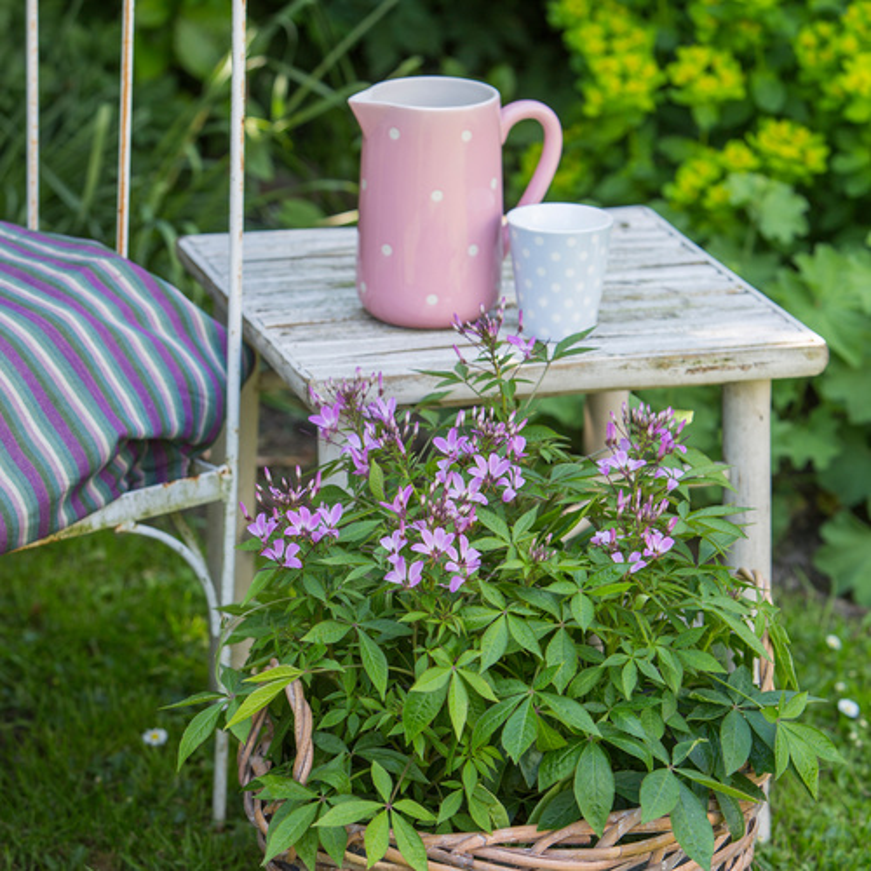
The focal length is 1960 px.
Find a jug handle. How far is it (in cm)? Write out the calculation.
Pixel: (547, 150)
Opposite edges: (506, 253), (537, 101)
Apparent span = √((537 - 506)² + (253 - 101)²) = 155 px
Physical span ≈ 13.1 cm
Depth = focal length × physical span / apparent span = 1960 × 13.1 / 155 = 165.7 cm
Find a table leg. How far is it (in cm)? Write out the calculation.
Pixel: (751, 483)
Opposite edges: (744, 382), (769, 838)
Apparent span = √((769 - 744)² + (838 - 382)²) = 457 px
Physical span ≈ 39.3 cm
Depth = focal length × physical span / apparent span = 1960 × 39.3 / 457 = 168.6 cm
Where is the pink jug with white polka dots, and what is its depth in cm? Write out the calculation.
Pixel: (438, 195)
Opposite edges: (413, 326), (459, 79)
Apparent span = √((459 - 413)² + (326 - 79)²) = 251 px
Physical span ≈ 20.7 cm
Depth = focal length × physical span / apparent span = 1960 × 20.7 / 251 = 161.6 cm
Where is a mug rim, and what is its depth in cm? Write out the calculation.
Pixel: (553, 208)
Opposite edges: (506, 216), (612, 220)
Apparent span = √((612 - 506)² + (220 - 216)²) = 106 px
Physical span ≈ 8.8 cm
Depth = focal length × physical span / apparent span = 1960 × 8.8 / 106 = 162.7 cm
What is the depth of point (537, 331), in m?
1.613
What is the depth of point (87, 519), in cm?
159.3
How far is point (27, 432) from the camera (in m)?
1.523
